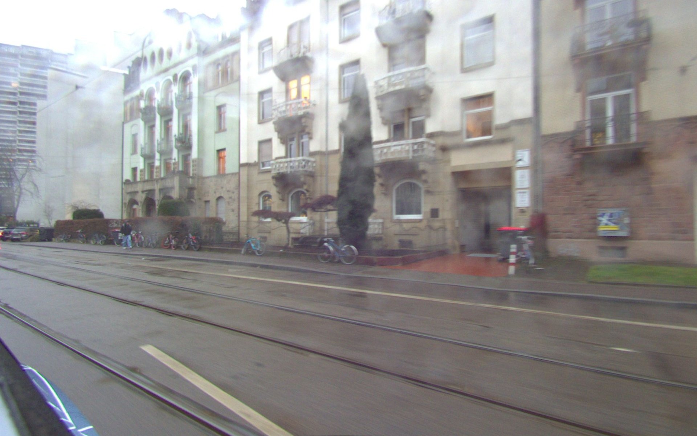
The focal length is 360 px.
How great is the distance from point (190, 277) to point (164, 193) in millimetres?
21346

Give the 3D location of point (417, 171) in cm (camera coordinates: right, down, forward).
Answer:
(374, -221, 1828)

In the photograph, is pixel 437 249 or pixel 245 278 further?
pixel 437 249

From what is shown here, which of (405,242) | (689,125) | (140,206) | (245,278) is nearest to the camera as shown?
(245,278)

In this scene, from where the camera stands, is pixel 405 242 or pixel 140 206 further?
pixel 140 206

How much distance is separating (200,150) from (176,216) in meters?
7.76

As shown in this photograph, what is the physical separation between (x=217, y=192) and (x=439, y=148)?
18.6m

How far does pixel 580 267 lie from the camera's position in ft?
40.3

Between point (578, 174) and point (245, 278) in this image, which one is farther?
point (578, 174)

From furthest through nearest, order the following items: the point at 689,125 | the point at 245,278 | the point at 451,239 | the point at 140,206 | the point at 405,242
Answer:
the point at 140,206
the point at 405,242
the point at 451,239
the point at 689,125
the point at 245,278

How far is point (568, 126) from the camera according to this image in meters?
14.8

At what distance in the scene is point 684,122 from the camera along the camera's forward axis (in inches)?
498

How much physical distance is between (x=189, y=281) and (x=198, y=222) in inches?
591

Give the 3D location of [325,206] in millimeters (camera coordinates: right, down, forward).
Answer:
(-854, -500, 17383)

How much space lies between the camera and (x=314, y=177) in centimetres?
2237

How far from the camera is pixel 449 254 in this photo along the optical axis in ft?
56.1

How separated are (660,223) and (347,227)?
11.3 meters

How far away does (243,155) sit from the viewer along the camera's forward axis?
87.8ft

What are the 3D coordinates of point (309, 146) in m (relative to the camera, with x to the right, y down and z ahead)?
(-2.49, -5.11, 27.19)

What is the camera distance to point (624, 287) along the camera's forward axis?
8.84 metres

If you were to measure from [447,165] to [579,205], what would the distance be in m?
5.69

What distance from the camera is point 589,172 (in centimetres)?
1431

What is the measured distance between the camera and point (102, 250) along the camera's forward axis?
22618 mm
